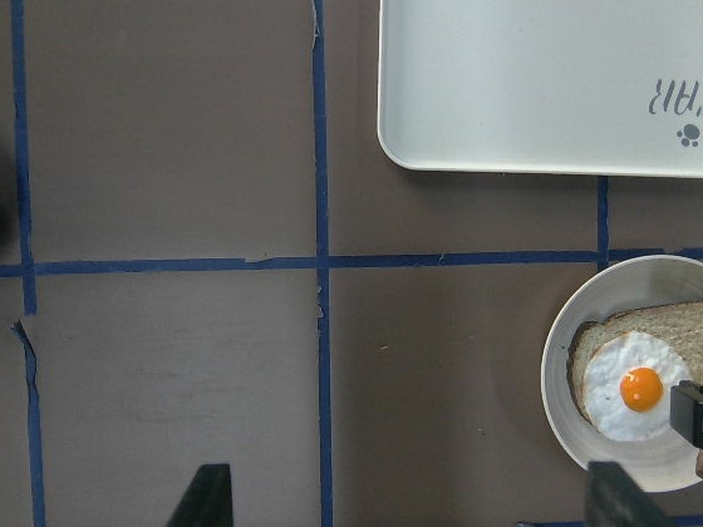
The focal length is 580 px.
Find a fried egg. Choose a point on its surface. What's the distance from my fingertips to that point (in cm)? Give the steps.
Where the fingertips would meet: at (403, 478), depth ≈ 16.0 cm
Fried egg: at (637, 388), depth ≈ 47.1 cm
Ahead = object depth - fingertip depth = 47.1 - 16.0 = 31.1 cm
Right of the fingertips ≈ 21.3 cm
Down from the fingertips ≈ 3.9 cm
Distance = sqrt(ahead^2 + right^2 + down^2) = sqrt(31.1^2 + 21.3^2 + 3.9^2) = 37.9 cm
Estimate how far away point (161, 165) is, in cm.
47.5
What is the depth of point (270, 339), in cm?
48.7
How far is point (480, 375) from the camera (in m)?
0.497
